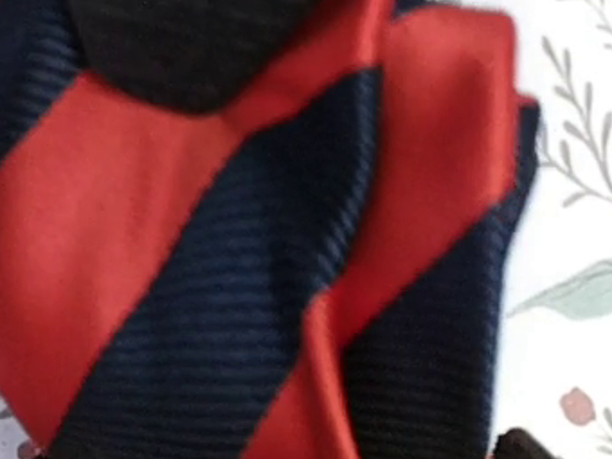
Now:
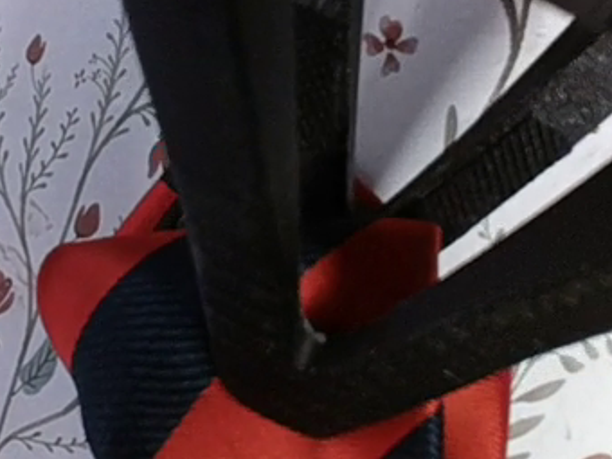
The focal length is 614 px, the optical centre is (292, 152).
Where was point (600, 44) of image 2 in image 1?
out of view
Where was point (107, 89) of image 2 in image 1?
out of view
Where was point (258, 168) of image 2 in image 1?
moved
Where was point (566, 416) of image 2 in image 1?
hidden
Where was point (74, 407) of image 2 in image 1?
out of view
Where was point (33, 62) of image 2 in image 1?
out of view
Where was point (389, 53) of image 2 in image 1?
out of view
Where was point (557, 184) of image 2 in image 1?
out of view
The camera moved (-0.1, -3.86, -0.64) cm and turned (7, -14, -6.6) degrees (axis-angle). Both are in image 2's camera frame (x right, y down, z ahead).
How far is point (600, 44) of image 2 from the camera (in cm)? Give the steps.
Match in image 1: out of view, so can't triangulate
Estimated depth ≈ 7.1 cm
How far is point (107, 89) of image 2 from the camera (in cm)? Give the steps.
Match in image 1: out of view, so can't triangulate
Estimated depth ≈ 13.2 cm
